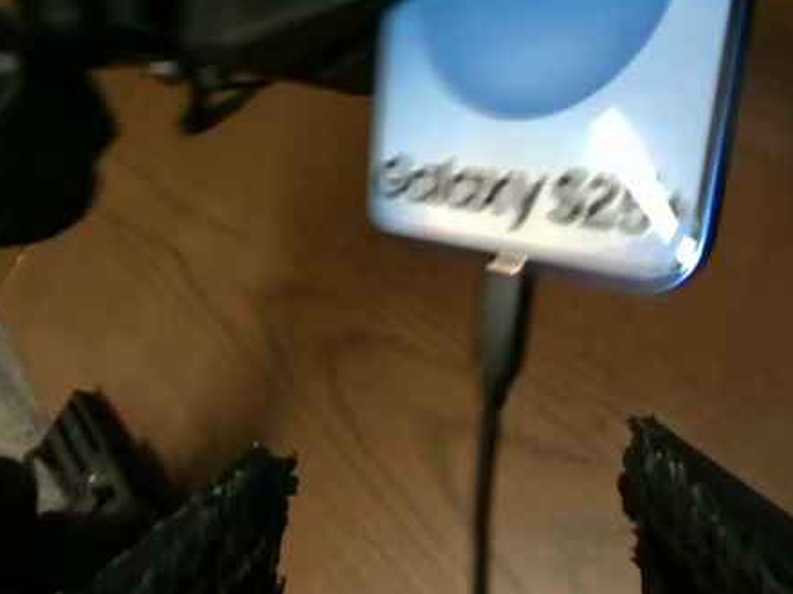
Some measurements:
- What's the approach-axis offset to the phone at (559,56) from the fingertips in metres? Leave out the unit.
= 0.037
- need to line up on the phone at (559,56), how much each way
In metres, please. Leave out the unit. Count right and down as positive.
= [0.022, -0.063]
